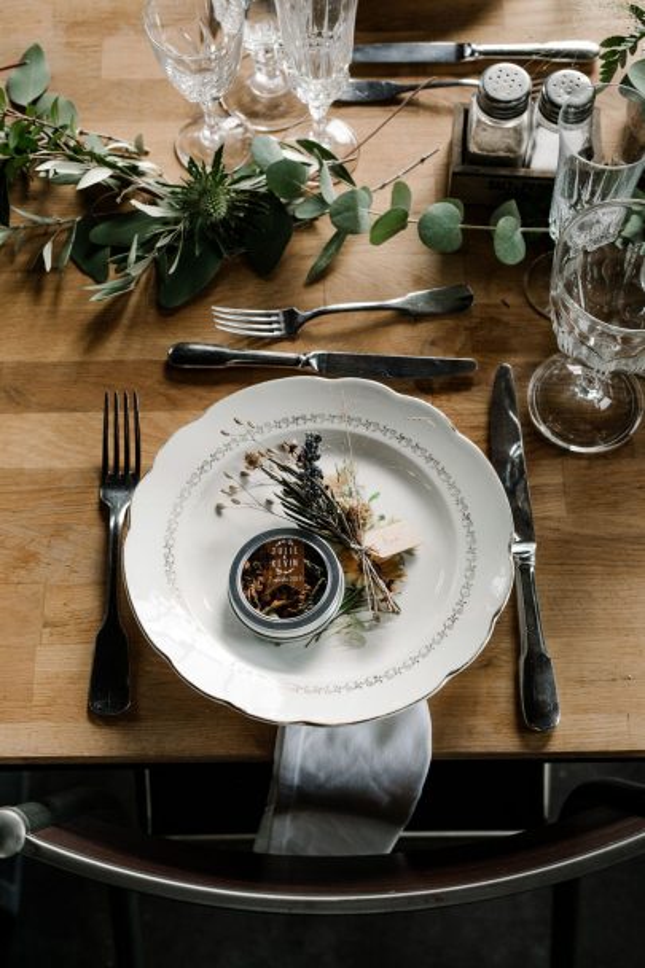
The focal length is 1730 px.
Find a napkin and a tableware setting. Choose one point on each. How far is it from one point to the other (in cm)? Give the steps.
Napkin: pixel (346, 785), depth ≈ 114.3 cm
Tableware setting: pixel (351, 645), depth ≈ 112.1 cm
Gap across the image ≈ 9.5 cm
Depth gap = 114.3 − 112.1 = 2.2 cm
Distance = √(gap across the image² + depth gap²) = √(9.5² + 2.2²) = 9.8 cm
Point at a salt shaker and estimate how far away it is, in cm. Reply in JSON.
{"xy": [500, 117], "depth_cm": 123.2}
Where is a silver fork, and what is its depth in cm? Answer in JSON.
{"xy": [117, 508], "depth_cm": 117.6}
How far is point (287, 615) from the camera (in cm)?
110.8
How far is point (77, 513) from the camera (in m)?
1.183
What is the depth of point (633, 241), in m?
1.207
